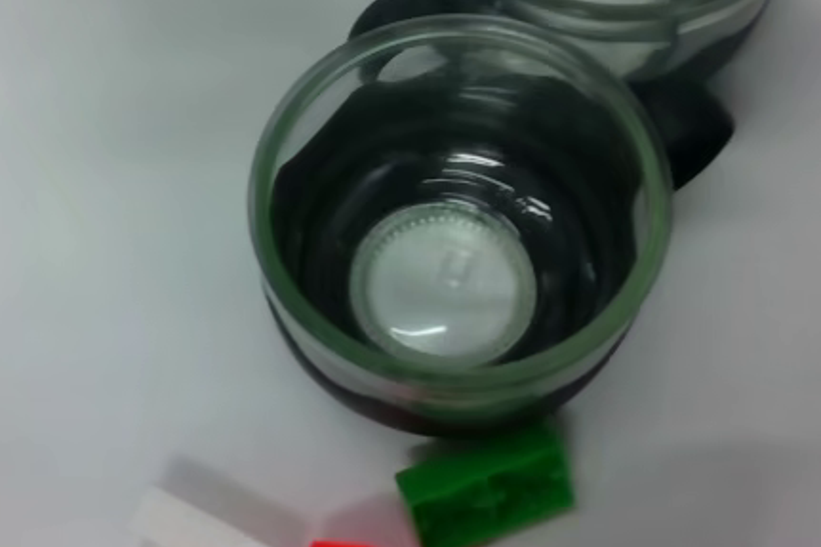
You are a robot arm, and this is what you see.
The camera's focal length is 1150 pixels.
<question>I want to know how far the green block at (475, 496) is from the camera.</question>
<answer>~22.0 cm</answer>
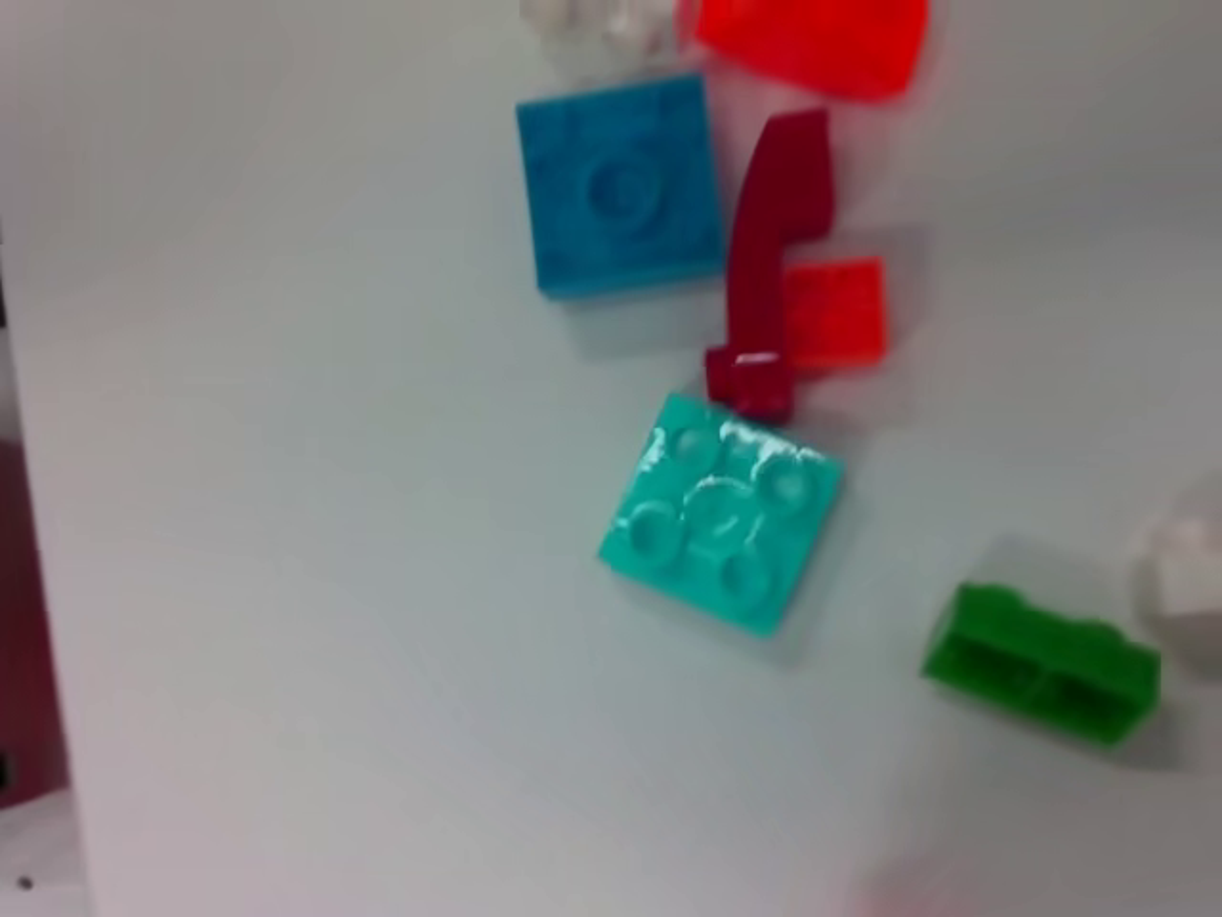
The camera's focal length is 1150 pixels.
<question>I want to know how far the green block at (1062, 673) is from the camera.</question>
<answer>~17.6 cm</answer>
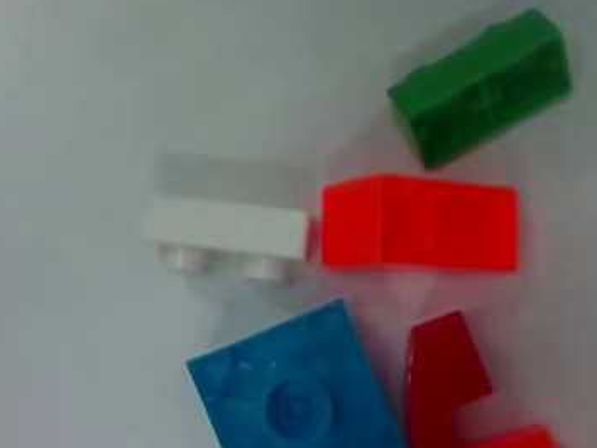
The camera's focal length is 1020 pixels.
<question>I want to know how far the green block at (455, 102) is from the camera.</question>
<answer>~19.1 cm</answer>
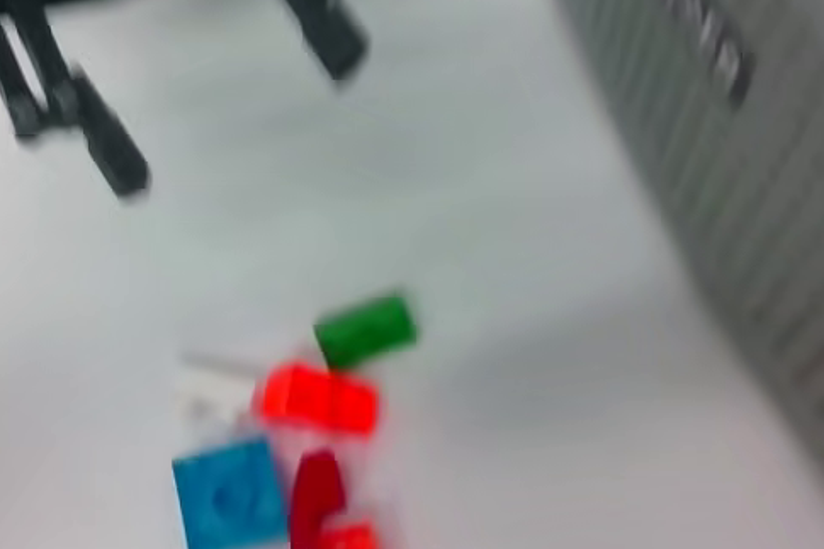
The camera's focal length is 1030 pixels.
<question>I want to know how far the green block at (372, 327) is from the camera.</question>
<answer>~34.0 cm</answer>
